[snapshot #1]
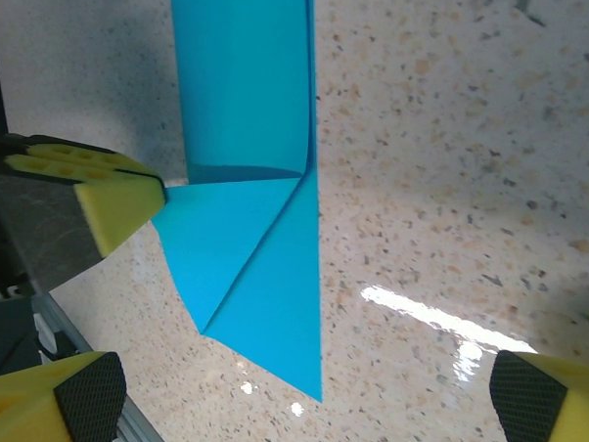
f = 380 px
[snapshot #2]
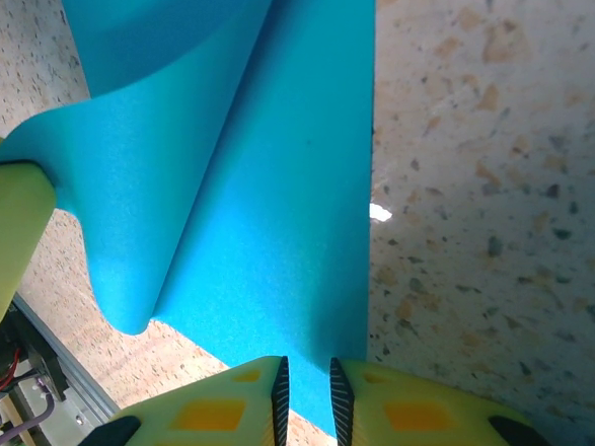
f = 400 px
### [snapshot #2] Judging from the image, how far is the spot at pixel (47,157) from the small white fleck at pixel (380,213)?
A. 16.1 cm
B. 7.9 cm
B

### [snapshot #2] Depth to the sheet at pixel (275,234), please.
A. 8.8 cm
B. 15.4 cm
A

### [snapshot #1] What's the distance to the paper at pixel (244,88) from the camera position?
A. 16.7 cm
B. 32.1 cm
A

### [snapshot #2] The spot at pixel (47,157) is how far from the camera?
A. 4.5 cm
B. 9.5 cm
B

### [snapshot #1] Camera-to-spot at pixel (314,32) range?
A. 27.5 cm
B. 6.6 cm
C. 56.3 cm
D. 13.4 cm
D

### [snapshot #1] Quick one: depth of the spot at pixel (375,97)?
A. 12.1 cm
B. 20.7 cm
A

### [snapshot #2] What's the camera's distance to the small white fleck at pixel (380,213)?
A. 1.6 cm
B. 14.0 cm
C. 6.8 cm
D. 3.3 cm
C

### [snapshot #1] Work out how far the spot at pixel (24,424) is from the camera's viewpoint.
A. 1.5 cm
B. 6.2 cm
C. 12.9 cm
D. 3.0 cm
B

